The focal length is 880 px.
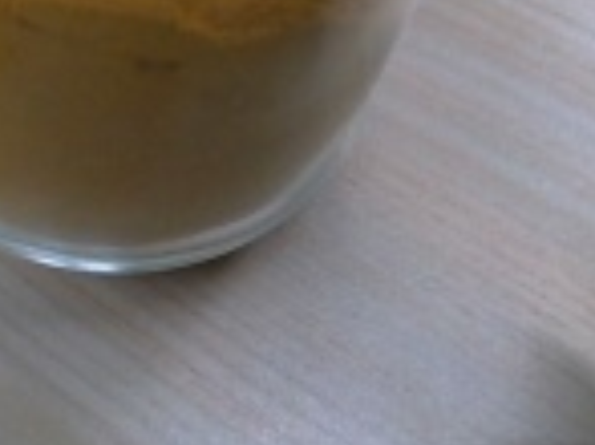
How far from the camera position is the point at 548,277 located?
0.16 meters

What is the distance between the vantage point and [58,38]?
0.295 ft

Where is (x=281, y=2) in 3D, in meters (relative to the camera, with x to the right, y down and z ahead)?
(-0.002, -0.023, 0.093)

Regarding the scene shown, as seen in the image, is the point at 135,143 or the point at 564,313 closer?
the point at 135,143

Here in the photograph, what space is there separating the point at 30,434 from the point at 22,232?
1.23 inches

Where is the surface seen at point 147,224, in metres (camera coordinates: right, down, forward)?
(-0.022, 0.000, 0.126)

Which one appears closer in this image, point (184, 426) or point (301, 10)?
point (301, 10)

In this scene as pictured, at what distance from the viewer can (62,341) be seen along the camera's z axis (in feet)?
0.45

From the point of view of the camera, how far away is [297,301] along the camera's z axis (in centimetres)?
14.7

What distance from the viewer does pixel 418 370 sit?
0.14 metres

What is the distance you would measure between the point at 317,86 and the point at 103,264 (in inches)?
1.79

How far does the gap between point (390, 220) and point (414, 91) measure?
2.8cm

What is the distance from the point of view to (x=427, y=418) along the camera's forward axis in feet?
0.47

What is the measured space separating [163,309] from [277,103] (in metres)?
0.05

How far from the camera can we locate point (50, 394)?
0.434ft

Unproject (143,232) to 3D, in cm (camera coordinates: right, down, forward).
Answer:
(-2.3, 0.1, 12.8)

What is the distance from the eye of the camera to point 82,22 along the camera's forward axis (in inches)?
3.47

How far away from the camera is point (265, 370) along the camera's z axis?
0.14 metres

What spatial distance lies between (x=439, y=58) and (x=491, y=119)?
1.5 centimetres

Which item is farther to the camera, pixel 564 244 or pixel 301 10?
pixel 564 244

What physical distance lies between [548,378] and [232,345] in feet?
0.16
